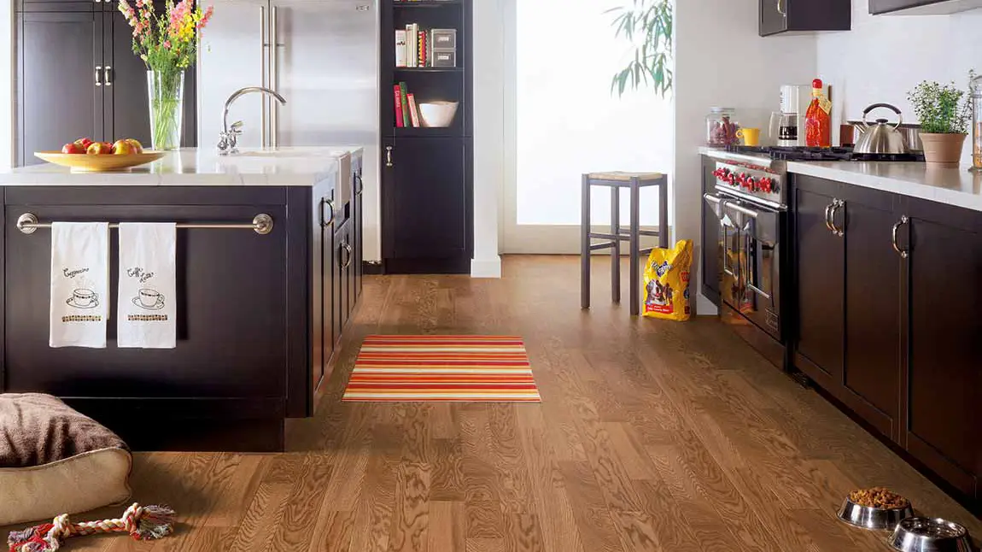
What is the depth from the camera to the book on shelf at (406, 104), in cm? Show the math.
Edge pixels: (403, 82), (408, 126)
Actual size across the view ≈ 28.7 cm
Size in pixels = √((408 − 403)² + (126 − 82)²) = 44 px
Focal length ≈ 1120 px
Distance from the camera = focal length × actual size / size in pixels = 1120 × 28.7 / 44 = 730.5 cm
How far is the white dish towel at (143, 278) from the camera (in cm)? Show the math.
Edge pixels: (147, 222), (146, 348)
Actual size across the view ≈ 36.1 cm
Size in pixels = √((147 − 146)² + (348 − 222)²) = 126 px
Distance from the camera = focal length × actual size / size in pixels = 1120 × 36.1 / 126 = 320.9 cm
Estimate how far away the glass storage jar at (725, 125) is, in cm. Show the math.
Edge pixels: (723, 107), (723, 147)
Actual size across the view ≈ 19.9 cm
Size in pixels = 147 − 107 = 40 px
Distance from the camera = focal length × actual size / size in pixels = 1120 × 19.9 / 40 = 557.2 cm
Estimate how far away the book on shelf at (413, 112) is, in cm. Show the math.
Edge pixels: (409, 93), (416, 127)
Actual size across the view ≈ 22.5 cm
Size in pixels = √((416 − 409)² + (127 − 93)²) = 35 px
Distance from the camera = focal length × actual size / size in pixels = 1120 × 22.5 / 35 = 720.0 cm
